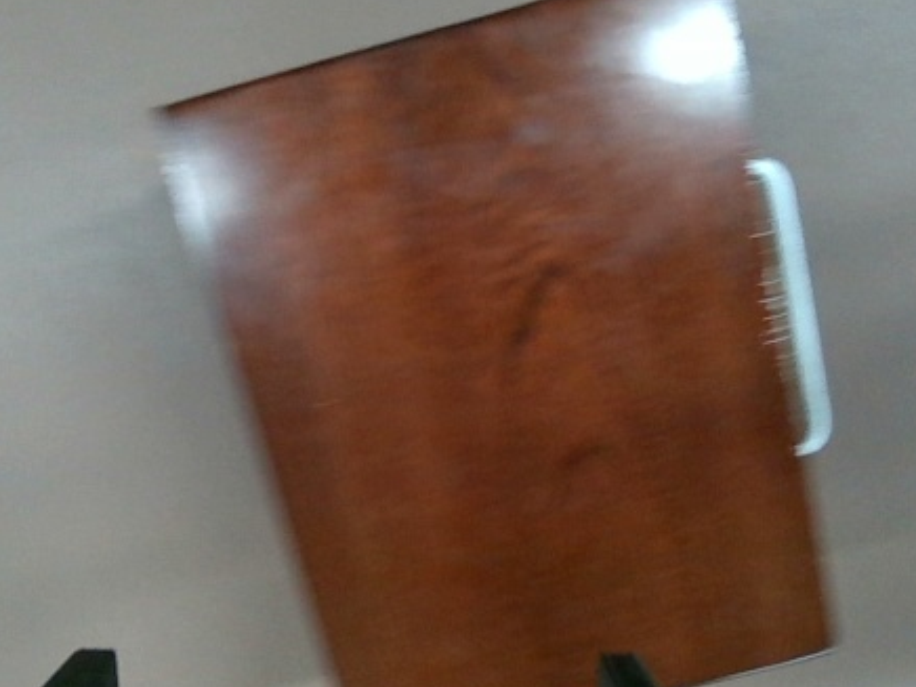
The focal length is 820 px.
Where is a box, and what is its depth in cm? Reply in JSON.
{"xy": [528, 360], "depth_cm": 38.5}
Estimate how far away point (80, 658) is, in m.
0.146
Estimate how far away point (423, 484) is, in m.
0.398
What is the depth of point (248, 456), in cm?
61.8
